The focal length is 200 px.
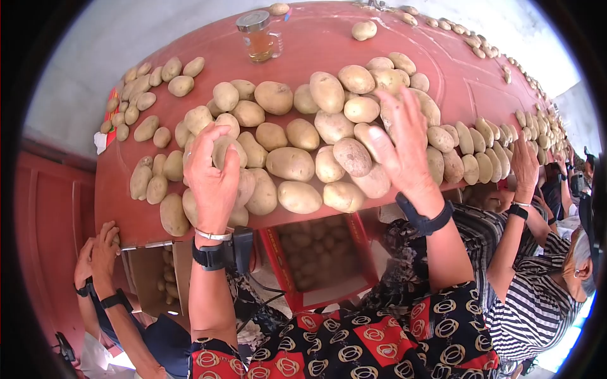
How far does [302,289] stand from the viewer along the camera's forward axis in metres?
0.652

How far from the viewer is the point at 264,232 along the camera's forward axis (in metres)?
0.516

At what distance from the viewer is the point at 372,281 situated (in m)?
0.509

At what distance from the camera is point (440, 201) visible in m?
0.225

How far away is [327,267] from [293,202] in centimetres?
44.6

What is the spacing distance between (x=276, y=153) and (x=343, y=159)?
0.373ft

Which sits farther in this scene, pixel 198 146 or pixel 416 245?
pixel 416 245

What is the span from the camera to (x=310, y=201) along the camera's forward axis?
31.0 centimetres

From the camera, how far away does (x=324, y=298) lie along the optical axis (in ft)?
1.683

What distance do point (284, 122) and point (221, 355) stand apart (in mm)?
421

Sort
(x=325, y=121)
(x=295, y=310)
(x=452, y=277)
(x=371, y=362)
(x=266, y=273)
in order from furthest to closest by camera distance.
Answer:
1. (x=266, y=273)
2. (x=295, y=310)
3. (x=325, y=121)
4. (x=452, y=277)
5. (x=371, y=362)

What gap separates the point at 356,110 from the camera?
0.292 m

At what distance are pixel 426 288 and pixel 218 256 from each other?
0.360m

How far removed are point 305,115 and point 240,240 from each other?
0.257m

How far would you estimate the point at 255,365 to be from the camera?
0.209 metres

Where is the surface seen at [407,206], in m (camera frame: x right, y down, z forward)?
(0.153, 0.006, 0.279)

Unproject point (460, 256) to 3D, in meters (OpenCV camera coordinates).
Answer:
(0.229, 0.083, 0.223)

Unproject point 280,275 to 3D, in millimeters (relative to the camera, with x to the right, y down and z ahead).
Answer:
(-81, 201, 505)

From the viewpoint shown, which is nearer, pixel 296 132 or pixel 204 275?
pixel 204 275

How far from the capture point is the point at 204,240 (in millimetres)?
222

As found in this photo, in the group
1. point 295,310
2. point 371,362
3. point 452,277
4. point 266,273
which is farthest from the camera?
point 266,273

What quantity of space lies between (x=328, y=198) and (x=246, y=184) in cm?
13.4

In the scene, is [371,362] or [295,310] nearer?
[371,362]
